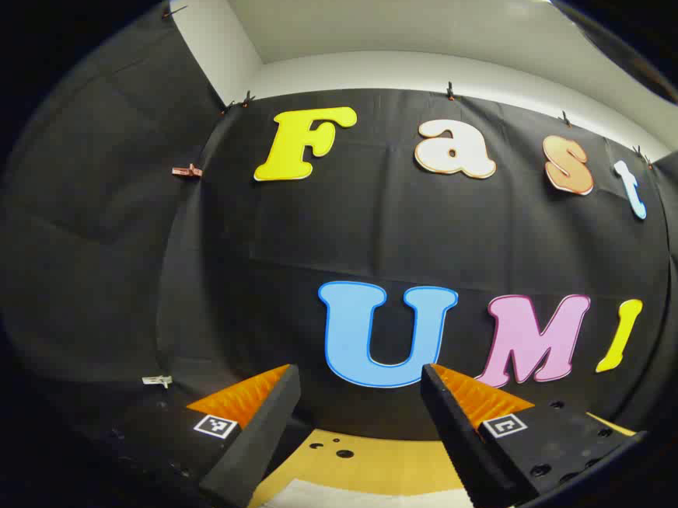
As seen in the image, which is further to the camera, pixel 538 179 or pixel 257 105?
pixel 257 105

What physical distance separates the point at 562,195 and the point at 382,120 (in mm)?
609

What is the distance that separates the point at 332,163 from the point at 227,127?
19.20 inches

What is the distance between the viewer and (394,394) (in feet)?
1.84

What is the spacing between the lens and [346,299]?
22.81 inches

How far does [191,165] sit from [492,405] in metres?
1.01

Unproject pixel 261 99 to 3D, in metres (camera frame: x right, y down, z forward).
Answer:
(-0.323, -0.693, 0.772)

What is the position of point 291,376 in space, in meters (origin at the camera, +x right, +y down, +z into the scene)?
(-0.029, 0.080, 0.126)

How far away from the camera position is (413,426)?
1.828 feet

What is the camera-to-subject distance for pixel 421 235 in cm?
57.6

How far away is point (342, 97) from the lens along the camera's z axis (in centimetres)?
71.0

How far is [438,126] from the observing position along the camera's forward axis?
0.64 m

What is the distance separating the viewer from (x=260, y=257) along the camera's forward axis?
65.9 cm

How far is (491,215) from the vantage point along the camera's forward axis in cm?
54.0

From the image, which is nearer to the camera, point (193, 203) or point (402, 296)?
point (402, 296)

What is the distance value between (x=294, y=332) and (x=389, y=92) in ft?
3.07

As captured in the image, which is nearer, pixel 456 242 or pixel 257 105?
pixel 456 242
